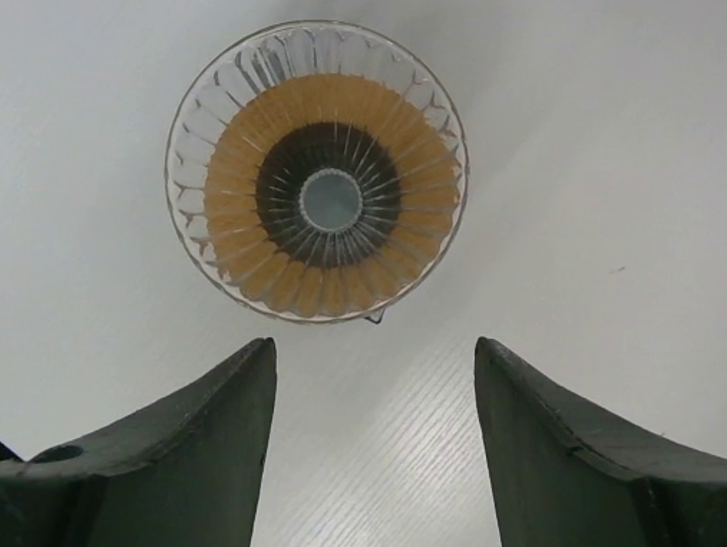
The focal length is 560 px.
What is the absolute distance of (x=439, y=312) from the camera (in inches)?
12.94

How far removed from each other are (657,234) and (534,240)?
0.075 metres

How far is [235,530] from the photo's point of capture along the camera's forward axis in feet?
0.349

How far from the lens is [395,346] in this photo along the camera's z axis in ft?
1.077

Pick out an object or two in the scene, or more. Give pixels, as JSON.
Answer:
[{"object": "clear glass dripper", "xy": [317, 173]}]

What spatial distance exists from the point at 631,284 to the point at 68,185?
338 mm

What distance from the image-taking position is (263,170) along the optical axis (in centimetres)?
22.6

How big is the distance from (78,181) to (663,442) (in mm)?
339

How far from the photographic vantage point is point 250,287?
0.214 meters

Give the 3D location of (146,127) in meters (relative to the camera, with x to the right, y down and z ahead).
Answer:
(-0.127, -0.086, 0.334)

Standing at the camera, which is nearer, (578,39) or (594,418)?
(594,418)

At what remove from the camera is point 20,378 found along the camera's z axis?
0.330 m

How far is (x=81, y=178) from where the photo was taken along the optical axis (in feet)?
1.093

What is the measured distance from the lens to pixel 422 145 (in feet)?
0.683

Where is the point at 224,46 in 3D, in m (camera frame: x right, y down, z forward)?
(-0.082, -0.134, 0.335)

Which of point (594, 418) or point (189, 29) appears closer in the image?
point (594, 418)

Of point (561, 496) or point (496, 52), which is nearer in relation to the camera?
point (561, 496)

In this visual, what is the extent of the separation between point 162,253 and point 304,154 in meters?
0.142
